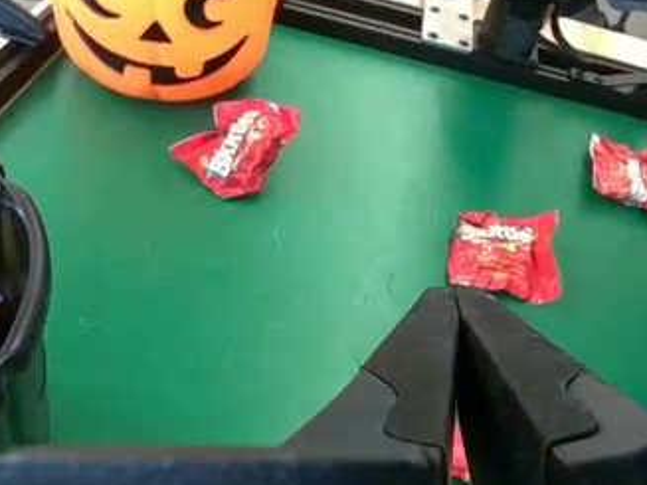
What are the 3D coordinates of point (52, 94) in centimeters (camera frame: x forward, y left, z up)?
(47.3, 19.0, 10.6)

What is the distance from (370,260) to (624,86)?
346 millimetres

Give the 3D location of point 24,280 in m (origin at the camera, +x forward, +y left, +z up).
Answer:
(0.244, 0.106, -0.013)

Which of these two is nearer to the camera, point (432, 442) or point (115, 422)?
point (432, 442)

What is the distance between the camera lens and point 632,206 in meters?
0.493

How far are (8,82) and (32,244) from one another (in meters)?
0.297

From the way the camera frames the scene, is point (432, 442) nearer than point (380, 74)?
Yes

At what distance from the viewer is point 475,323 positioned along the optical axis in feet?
0.288

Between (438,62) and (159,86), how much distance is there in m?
0.262

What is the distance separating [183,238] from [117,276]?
45 millimetres

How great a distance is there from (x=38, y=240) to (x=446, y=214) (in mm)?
299

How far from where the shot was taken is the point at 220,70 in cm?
46.4

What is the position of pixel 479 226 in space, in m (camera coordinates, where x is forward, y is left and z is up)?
(0.431, -0.108, 0.011)

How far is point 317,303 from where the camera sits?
38.6 centimetres

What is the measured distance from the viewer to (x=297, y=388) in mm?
347

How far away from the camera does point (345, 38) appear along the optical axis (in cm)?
59.2

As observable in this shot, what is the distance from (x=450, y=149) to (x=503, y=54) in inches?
5.49

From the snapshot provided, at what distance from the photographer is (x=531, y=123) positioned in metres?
0.550

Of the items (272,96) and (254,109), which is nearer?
(254,109)

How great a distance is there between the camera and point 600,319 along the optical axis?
0.409 metres

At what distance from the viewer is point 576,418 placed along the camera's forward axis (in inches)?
2.42

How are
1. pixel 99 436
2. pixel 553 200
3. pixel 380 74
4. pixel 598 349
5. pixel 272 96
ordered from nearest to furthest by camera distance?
pixel 99 436 → pixel 598 349 → pixel 553 200 → pixel 272 96 → pixel 380 74

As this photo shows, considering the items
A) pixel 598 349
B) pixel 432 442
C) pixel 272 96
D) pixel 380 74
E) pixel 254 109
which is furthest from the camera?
pixel 380 74
